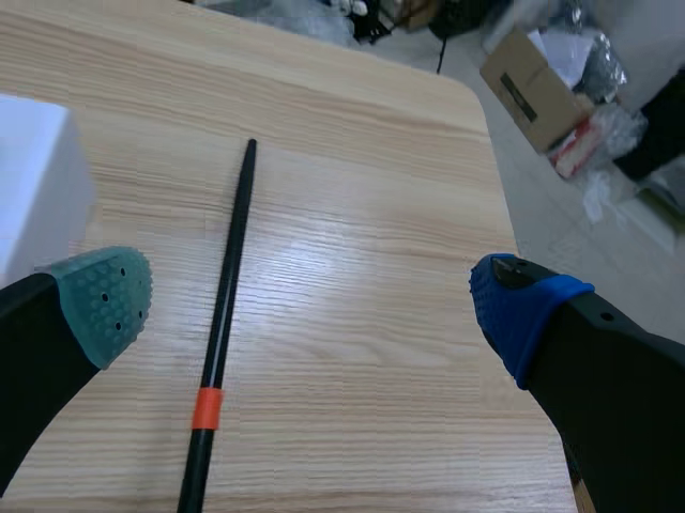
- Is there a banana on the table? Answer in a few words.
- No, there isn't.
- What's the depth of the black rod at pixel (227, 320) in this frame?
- 25.2 cm
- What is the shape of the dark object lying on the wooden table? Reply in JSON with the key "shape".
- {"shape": "long, thin rod with a tapered end"}
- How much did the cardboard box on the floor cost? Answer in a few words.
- Can't tell from the photo.
